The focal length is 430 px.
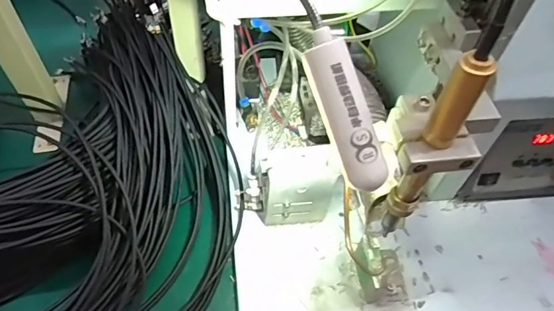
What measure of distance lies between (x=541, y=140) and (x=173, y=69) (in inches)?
14.89

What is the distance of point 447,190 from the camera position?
0.46 metres

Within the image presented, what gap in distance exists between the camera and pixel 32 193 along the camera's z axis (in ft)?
1.12

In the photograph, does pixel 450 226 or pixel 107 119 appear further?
pixel 450 226

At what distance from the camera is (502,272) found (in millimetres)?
431

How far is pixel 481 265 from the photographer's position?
0.43 meters

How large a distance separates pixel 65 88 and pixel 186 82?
0.21 meters

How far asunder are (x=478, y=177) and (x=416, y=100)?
0.772 feet

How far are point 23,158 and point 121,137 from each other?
0.19 metres

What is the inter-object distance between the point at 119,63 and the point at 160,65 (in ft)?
0.14

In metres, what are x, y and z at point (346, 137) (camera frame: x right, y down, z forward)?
(0.036, -0.010, 0.229)

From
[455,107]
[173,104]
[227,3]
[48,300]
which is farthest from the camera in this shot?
[173,104]

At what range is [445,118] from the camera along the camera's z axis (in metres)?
0.23

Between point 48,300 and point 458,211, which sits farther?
point 458,211

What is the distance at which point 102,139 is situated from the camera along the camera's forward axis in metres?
0.40

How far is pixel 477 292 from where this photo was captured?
0.42 meters

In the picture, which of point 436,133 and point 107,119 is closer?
point 436,133

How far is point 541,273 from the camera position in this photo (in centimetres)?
43.9

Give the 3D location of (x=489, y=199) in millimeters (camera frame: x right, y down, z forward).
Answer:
(223, 46, 470)

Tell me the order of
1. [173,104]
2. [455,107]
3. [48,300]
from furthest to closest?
[173,104]
[48,300]
[455,107]

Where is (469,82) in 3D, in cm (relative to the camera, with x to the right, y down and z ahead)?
(9.1, -3.5, 21.2)

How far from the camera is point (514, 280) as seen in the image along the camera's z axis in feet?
1.41

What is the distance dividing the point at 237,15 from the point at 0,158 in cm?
33.4
